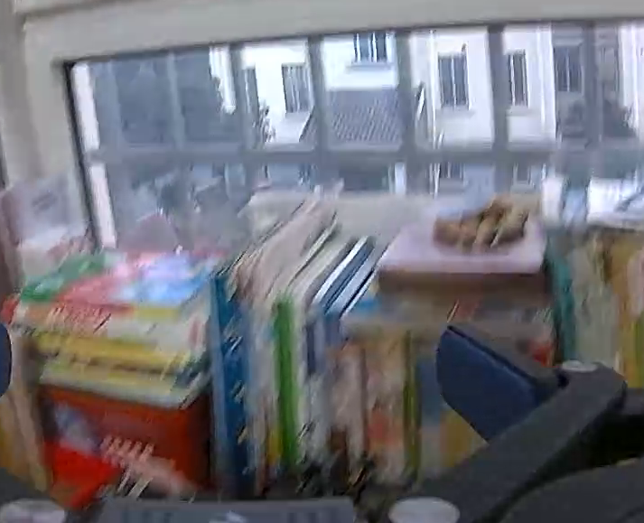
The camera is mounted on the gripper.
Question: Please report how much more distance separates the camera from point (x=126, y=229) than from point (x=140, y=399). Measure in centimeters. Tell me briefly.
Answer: 36.1 cm more distance.

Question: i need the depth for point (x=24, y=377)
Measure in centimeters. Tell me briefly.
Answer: 74.2 cm, roughly.

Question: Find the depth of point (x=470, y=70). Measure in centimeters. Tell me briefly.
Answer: The depth is 81.7 cm.

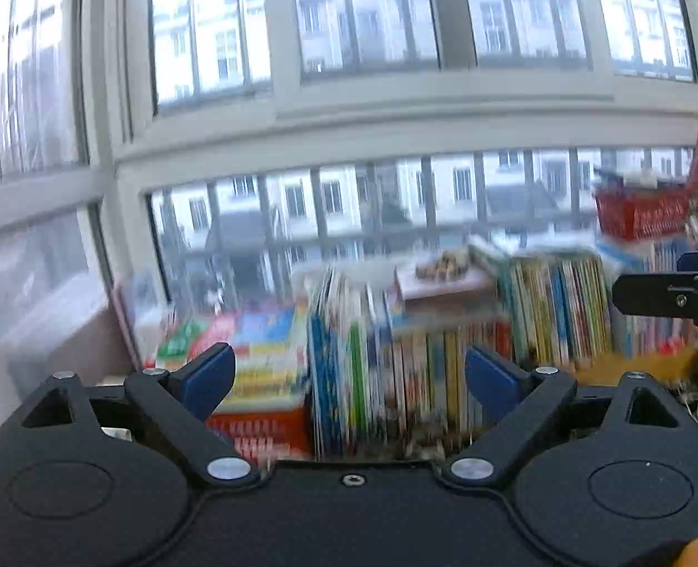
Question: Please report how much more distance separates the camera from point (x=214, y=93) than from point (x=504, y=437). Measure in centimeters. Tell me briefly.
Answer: 74.4 cm more distance.

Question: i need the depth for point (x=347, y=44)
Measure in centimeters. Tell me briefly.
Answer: 69.9 cm, roughly.

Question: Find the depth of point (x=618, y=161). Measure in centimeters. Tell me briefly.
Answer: The depth is 78.9 cm.

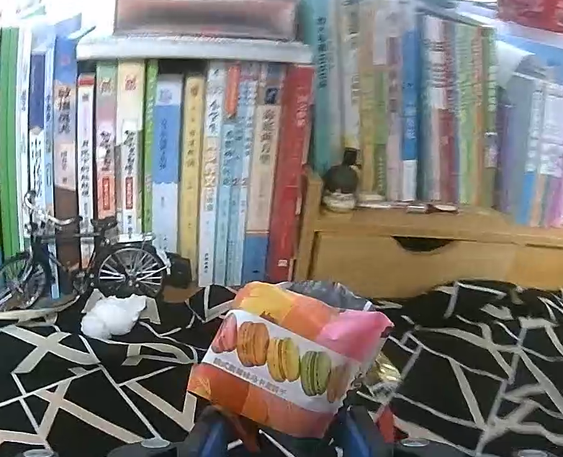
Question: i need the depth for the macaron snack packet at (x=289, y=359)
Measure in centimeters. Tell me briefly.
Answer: 15.0 cm, roughly.

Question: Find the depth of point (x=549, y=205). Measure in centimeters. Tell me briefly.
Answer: The depth is 58.1 cm.

